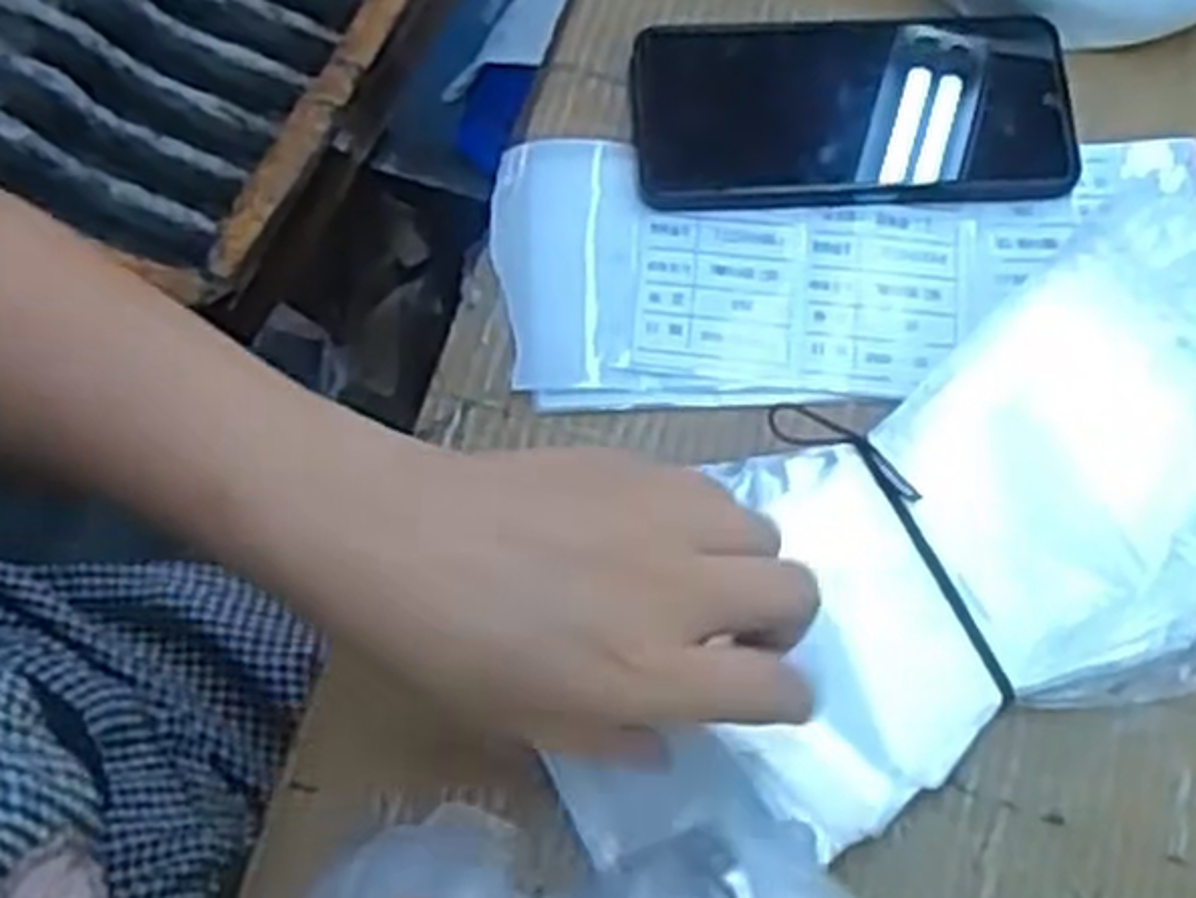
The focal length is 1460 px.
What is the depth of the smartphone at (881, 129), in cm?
56.0
